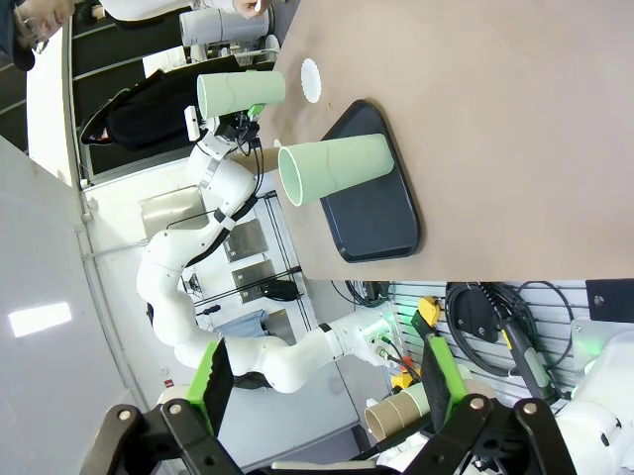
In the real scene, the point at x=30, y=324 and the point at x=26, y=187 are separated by 1.2 m, point to point.
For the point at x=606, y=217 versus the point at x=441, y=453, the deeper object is the point at x=606, y=217.
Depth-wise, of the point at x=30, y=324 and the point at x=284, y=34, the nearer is the point at x=30, y=324.
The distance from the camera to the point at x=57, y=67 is 3.3 m.
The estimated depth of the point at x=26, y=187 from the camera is 2.3 m.
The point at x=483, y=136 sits 0.4 m from the camera.
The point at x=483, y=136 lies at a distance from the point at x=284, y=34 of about 2.9 m.
